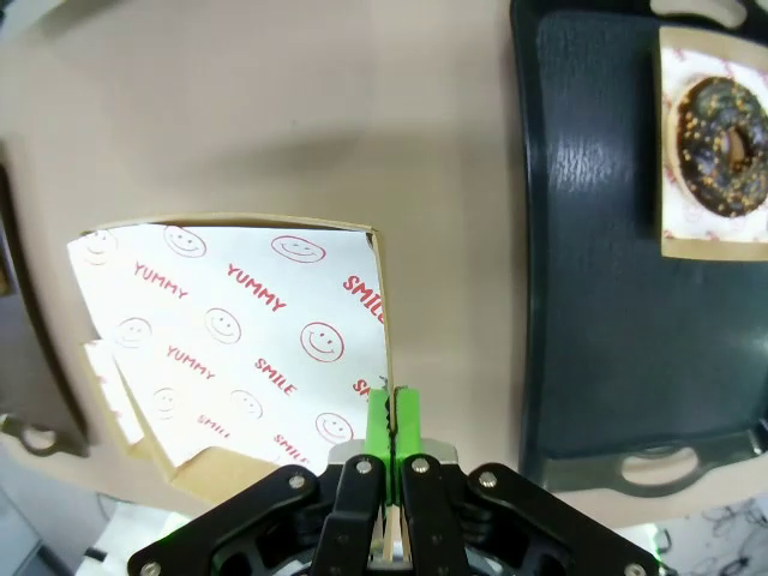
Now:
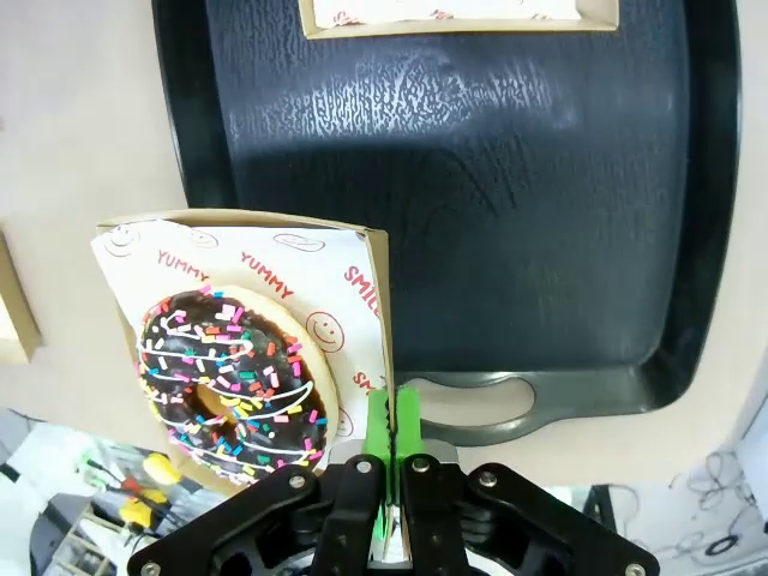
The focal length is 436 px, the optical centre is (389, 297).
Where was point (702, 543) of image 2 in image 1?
[715, 567]
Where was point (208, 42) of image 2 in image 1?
[543, 218]
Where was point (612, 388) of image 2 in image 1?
[736, 445]
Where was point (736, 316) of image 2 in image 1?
out of view
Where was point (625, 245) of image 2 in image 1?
[756, 360]
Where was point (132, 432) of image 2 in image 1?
hidden
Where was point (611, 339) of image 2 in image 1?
[738, 415]
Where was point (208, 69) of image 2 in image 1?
[542, 241]
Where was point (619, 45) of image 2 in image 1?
out of view
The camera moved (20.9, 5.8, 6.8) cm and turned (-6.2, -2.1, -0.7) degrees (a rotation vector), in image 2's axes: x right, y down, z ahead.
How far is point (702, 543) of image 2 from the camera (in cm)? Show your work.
Same point in image 1: (715, 567)
Lens distortion: too large to triangulate
Depth ≈ 163.9 cm
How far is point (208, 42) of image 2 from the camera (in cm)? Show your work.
Same point in image 1: (543, 218)
Lens distortion: too large to triangulate
Depth ≈ 19.2 cm
